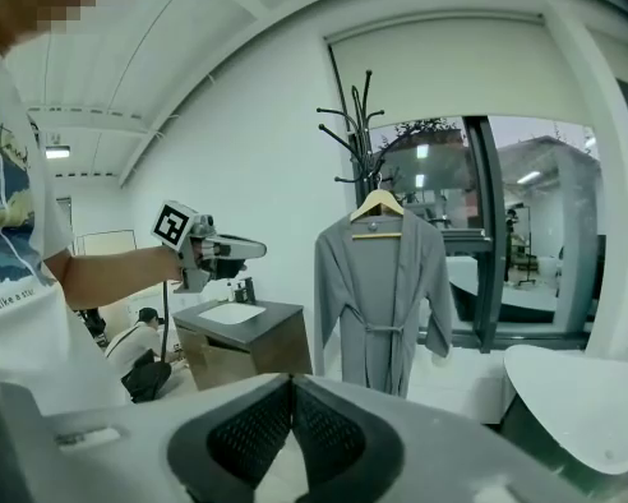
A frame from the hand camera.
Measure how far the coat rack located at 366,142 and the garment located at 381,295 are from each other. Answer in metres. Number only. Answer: 0.551
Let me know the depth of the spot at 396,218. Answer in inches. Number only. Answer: 24.8
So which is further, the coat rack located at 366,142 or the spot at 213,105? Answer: spot at 213,105
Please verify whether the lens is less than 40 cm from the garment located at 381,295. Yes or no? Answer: No
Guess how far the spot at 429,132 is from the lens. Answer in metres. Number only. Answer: 0.921
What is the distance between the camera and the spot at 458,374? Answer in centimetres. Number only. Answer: 75.2
